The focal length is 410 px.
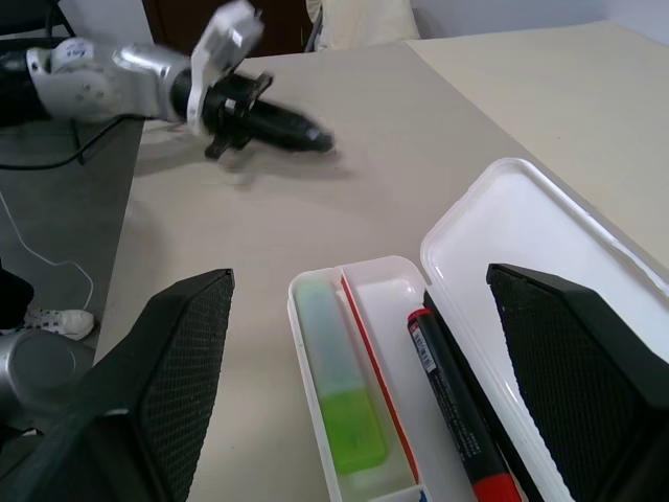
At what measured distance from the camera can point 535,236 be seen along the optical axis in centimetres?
21.6

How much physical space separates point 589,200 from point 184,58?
38.5 cm

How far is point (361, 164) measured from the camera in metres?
0.40

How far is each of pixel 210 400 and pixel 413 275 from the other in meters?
0.21

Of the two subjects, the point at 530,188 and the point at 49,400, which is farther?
the point at 49,400

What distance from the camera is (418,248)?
313 millimetres

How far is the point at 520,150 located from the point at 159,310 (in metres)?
0.42

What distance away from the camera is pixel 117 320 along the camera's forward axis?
0.27 metres

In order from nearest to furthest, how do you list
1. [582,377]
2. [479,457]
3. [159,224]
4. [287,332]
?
[582,377], [479,457], [287,332], [159,224]

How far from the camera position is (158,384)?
60mm

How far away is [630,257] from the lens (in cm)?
17.7

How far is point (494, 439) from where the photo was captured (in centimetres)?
19.6

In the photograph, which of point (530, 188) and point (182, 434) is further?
point (530, 188)

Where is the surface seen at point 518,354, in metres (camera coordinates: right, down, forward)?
(0.041, 0.022, 0.088)

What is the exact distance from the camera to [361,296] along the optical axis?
27.9 cm

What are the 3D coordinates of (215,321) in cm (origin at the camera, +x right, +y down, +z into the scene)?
(-2.5, 1.5, 8.9)

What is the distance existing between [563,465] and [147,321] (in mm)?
77

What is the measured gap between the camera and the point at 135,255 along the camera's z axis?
31.2 centimetres

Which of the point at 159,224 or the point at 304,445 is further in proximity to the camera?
the point at 159,224

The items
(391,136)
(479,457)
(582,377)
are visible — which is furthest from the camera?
(391,136)

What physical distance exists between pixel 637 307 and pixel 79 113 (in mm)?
438

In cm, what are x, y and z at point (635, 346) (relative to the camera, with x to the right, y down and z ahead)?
(4.7, 1.5, 6.3)

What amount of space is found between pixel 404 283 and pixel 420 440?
105mm
